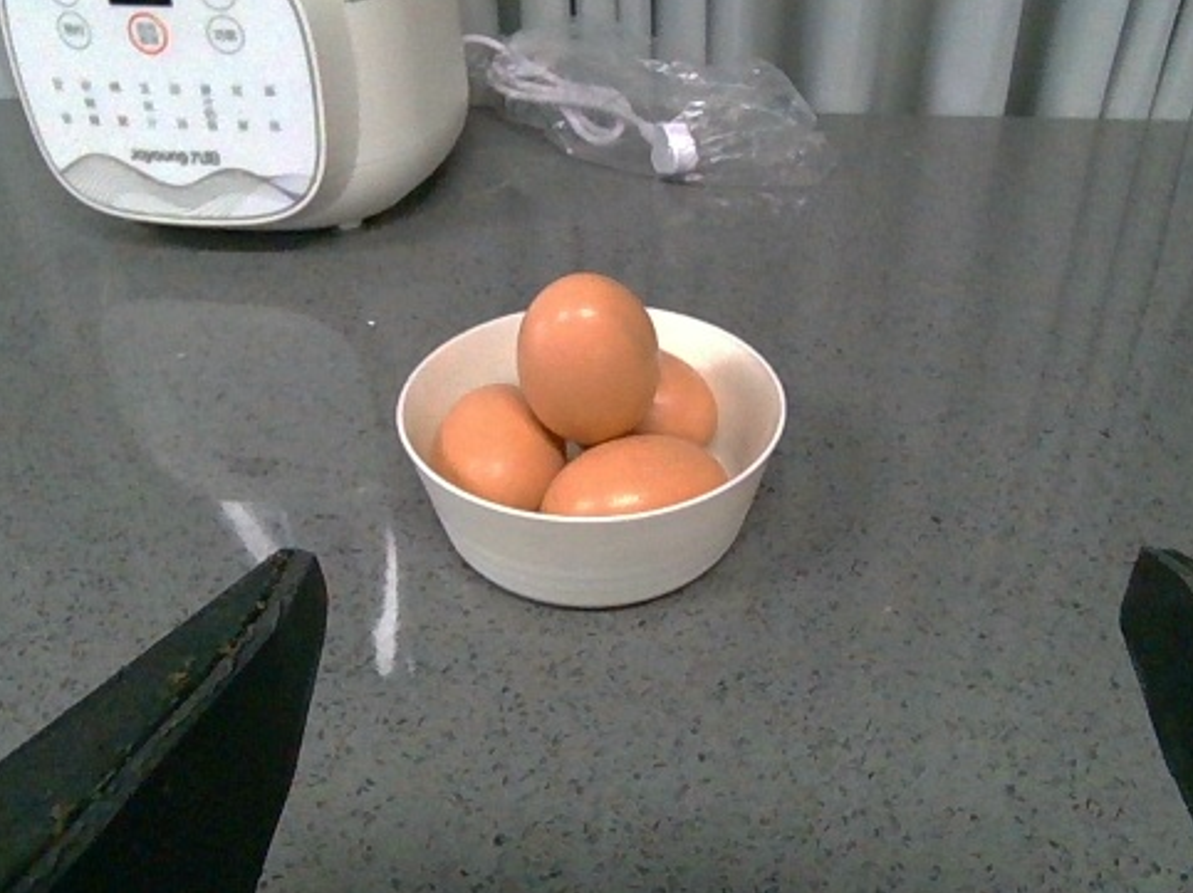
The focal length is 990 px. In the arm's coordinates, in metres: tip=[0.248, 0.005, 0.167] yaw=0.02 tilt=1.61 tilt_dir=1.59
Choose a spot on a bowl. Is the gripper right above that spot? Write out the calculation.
Bowl: pixel (501, 540)
Spot straight below the gripper: below the image
Offset right in the image ≈ -0.044 m
Offset up in the image ≈ 0.140 m
Image right, in the arm's axes = (cos(yaw), sin(yaw)) = (cos(0.02), sin(0.02)) = (1.000, 0.020)
Image up, in the arm's axes = (-sin(yaw), cos(yaw)) = (-0.020, 1.000)
Move = offset right × image right + offset up × image up = -0.044 × (1.000, 0.020) + 0.140 × (-0.020, 1.000) = (-0.047, 0.139) m
Goal = tip + move = (0.248, 0.005) + (-0.047, 0.139) = (0.201, 0.144) m
Length of the move = √((-0.047)² + 0.139²) = 0.147 m
Lined up (within 0.02 m)? 0.147 ≥ 0.02, so no
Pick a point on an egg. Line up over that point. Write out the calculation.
Egg: pixel (585, 354)
Spot straight below the gripper: below the image
Offset right in the image ≈ -0.021 m
Offset up in the image ≈ 0.170 m
Image right, in the arm's axes = (cos(yaw), sin(yaw)) = (cos(0.02), sin(0.02)) = (1.000, 0.020)
Image up, in the arm's axes = (-sin(yaw), cos(yaw)) = (-0.020, 1.000)
Move = offset right × image right + offset up × image up = -0.021 × (1.000, 0.020) + 0.170 × (-0.020, 1.000) = (-0.024, 0.170) m
Goal = tip + move = (0.248, 0.005) + (-0.024, 0.170) = (0.224, 0.175) m
Length of the move = √((-0.024)² + 0.170²) = 0.172 m
Lined up to begin with (within 0.02 m)? 0.172 ≥ 0.02, so no
